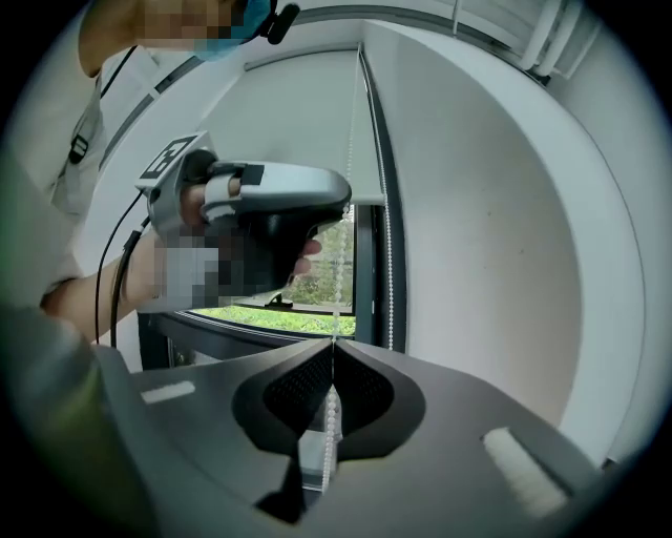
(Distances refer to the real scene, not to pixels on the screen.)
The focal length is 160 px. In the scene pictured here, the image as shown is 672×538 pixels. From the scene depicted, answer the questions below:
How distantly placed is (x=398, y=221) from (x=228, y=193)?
0.26 metres

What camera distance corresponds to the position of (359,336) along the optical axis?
27.5 cm

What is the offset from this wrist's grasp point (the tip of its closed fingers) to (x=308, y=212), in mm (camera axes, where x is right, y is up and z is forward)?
(-16, 95, 11)

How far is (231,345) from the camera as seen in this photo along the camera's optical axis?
0.30 meters

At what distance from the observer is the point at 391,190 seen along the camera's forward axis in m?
0.28

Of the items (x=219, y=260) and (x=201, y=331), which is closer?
(x=219, y=260)

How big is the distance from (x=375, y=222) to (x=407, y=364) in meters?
0.29

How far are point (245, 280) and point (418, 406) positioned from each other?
142mm

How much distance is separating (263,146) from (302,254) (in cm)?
41.7

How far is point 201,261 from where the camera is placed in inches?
3.46

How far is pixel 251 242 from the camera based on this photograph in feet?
0.42

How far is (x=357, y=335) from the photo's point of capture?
0.28 meters

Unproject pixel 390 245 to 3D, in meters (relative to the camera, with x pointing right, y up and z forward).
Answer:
(0.091, 0.038, 0.266)

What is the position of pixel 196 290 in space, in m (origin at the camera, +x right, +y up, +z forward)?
(-0.095, -0.016, 0.086)

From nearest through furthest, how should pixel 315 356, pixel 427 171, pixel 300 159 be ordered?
pixel 315 356 < pixel 427 171 < pixel 300 159

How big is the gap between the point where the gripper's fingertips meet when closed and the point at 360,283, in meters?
0.20

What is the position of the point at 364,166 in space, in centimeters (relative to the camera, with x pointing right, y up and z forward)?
(5.8, 21.6, 30.6)

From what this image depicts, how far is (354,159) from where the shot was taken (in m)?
0.31

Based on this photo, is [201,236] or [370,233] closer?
[201,236]

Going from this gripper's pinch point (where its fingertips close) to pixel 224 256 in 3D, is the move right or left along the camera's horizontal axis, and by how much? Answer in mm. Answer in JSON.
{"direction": "left", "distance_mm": 78}

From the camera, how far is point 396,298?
248 mm

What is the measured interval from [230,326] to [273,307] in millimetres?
358

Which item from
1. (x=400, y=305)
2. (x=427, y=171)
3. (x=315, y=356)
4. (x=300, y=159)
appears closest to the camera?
(x=315, y=356)

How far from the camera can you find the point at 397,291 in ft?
0.82

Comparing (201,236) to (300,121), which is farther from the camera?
(300,121)

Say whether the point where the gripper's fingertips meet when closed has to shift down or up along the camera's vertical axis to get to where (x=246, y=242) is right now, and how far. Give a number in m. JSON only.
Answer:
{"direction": "up", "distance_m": 0.075}

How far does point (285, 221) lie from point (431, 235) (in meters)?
0.17
